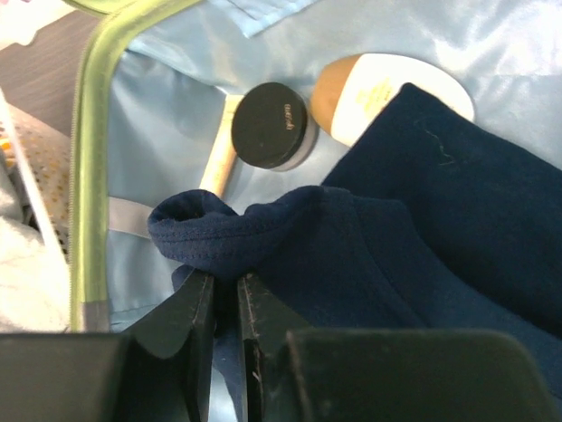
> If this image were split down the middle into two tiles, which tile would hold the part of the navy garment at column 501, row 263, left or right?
right
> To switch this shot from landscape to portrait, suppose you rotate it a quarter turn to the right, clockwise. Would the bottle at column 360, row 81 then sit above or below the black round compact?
below
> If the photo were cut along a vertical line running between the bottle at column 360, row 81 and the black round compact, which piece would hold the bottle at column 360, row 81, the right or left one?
right
